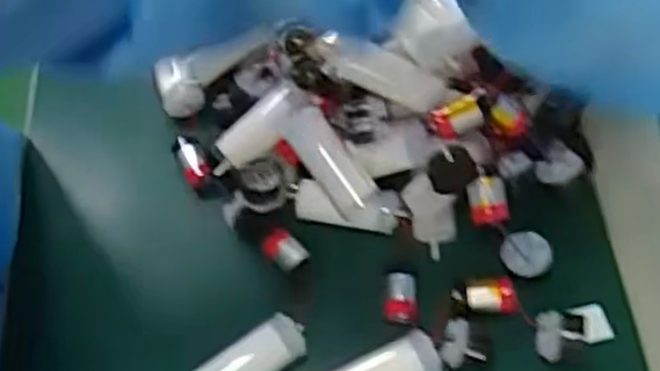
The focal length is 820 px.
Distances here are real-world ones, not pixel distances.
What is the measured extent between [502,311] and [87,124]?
9.44 inches

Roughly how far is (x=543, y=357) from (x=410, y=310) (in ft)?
0.20

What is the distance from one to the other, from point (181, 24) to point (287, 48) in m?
0.16

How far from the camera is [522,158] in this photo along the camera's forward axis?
385 mm

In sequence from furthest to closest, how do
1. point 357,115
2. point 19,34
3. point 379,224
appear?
point 379,224 > point 357,115 > point 19,34

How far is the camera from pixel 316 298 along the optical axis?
0.39m

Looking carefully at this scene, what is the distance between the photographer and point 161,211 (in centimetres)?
48.5

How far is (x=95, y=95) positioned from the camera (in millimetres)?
437

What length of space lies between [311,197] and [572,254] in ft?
0.41

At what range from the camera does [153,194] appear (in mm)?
478

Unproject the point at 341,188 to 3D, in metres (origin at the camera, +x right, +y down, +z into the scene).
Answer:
(0.005, 0.001, 0.367)

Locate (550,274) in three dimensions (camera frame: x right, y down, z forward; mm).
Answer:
(101, 40, 385)

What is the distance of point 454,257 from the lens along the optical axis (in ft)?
1.33

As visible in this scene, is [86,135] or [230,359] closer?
[230,359]

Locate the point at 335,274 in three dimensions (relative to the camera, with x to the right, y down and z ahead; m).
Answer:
(0.003, 0.042, 0.397)

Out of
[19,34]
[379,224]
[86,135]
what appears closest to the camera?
[19,34]

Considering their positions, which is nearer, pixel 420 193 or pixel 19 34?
pixel 19 34

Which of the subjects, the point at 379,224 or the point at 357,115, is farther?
the point at 379,224

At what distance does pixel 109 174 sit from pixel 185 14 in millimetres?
263

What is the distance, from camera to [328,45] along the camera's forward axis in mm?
382

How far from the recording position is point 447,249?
1.330 ft

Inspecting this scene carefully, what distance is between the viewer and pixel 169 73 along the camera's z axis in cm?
42.4
